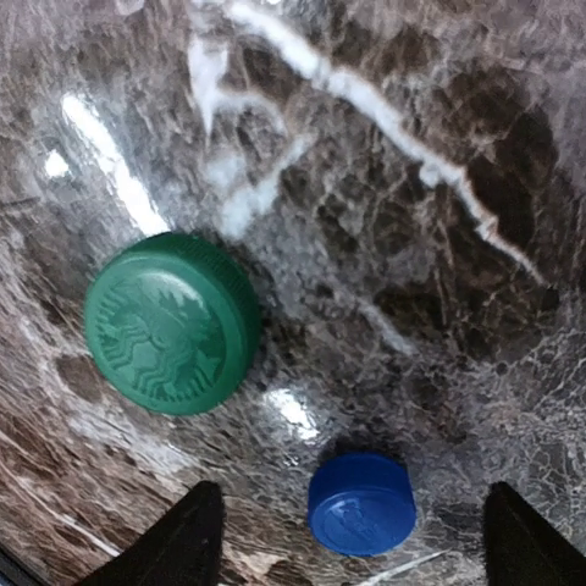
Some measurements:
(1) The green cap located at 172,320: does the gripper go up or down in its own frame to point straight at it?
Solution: up
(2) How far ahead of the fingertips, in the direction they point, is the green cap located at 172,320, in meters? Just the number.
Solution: 0.006
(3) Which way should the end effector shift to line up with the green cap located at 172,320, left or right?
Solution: left
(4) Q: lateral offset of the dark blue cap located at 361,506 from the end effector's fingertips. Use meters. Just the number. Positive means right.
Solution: 0.002
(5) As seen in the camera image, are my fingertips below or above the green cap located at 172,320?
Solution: below
